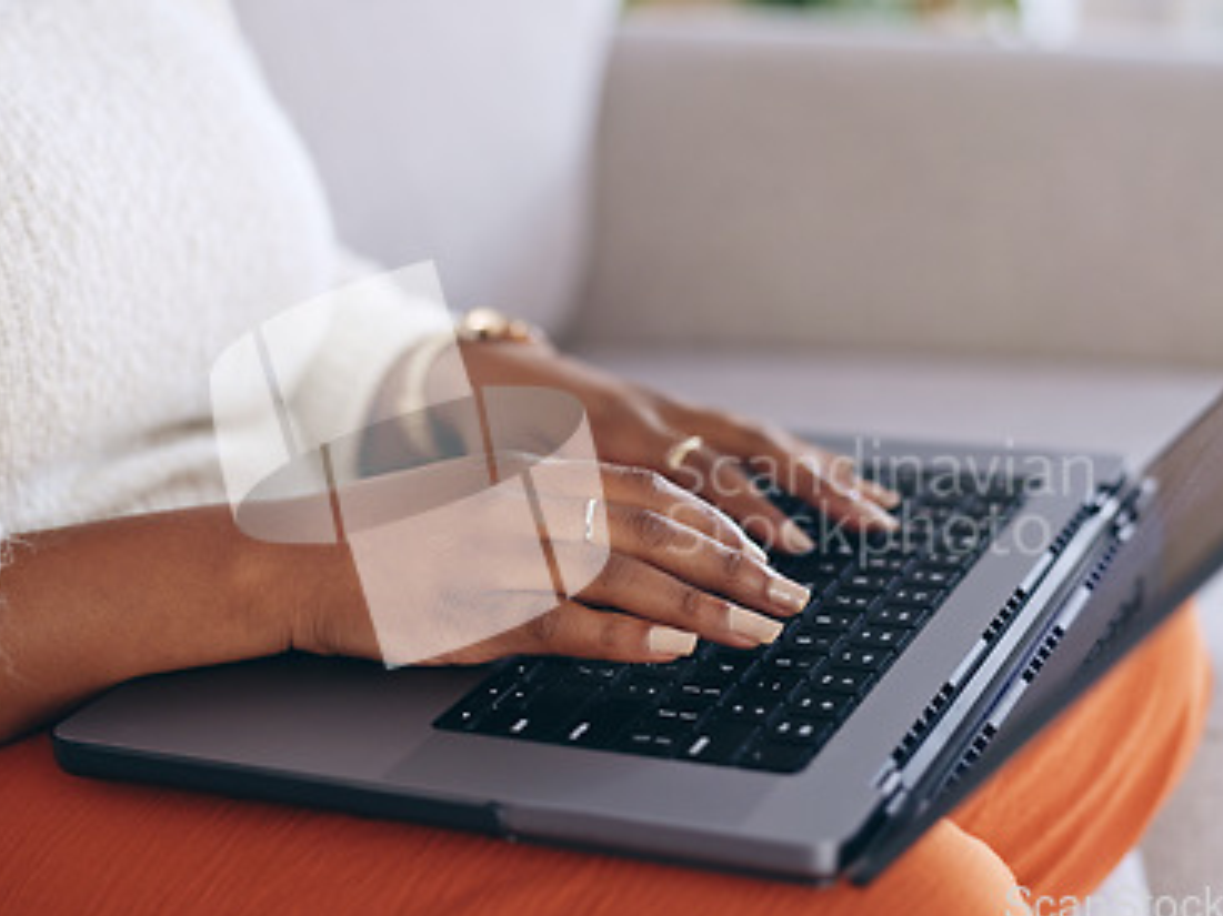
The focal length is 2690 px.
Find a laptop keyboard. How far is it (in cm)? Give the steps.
Location: (781, 671)
Opposite edges: (434, 724), (1021, 497)
Apparent size = sqrt((1021 - 434)**2 + (724 - 497)**2) = 629 px
Actual size ~ 20.5 cm
Distance from the camera = focal length * actual size / apparent size = 2690 * 20.5 / 629 = 87.7 cm
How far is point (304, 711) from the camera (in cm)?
87.3
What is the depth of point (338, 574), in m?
0.890
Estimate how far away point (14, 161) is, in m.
0.957
